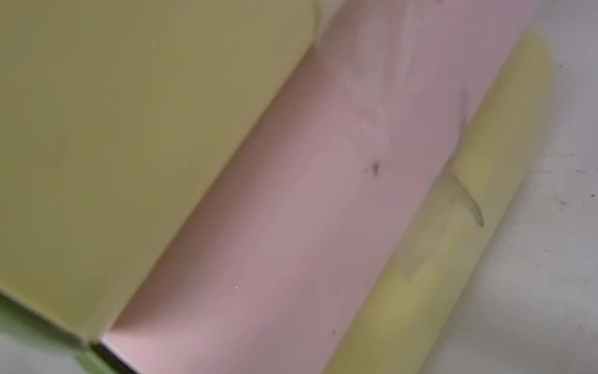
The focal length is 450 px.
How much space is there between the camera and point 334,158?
0.339 feet

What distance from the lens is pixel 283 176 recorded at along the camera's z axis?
94 millimetres

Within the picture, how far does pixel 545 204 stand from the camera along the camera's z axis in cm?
24.7

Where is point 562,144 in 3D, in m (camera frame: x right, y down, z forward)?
(0.130, -0.017, 0.266)

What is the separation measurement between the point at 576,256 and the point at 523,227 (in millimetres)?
24

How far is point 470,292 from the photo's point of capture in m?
0.23

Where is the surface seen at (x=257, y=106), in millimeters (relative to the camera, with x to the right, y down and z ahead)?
(-9, -14, 90)

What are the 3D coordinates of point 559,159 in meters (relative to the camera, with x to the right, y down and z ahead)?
(0.127, -0.010, 0.261)

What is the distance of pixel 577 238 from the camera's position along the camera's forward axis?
0.756 ft

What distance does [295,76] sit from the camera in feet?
0.30

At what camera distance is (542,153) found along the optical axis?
0.27 metres

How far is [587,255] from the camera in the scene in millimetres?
224

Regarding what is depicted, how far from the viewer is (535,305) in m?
0.22

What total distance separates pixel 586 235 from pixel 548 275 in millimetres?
25
